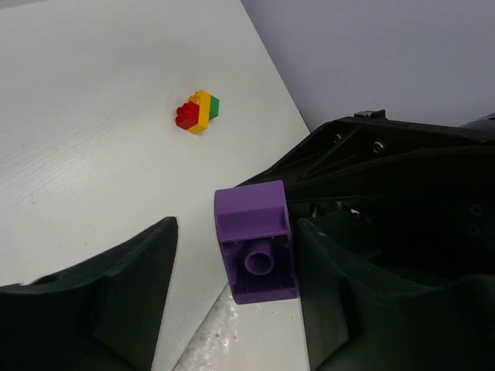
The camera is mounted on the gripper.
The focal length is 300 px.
- With y pointing up, when moving the mouse from the purple brick located at [251, 216] to the green brick located at [213, 103], is the vertical offset negative or positive?
- Positive.
- Suppose the gripper picks items starting from the bottom of the frame and working up. Which of the purple brick located at [251, 216] or the green brick located at [213, 103] does it pick second?
- The green brick.
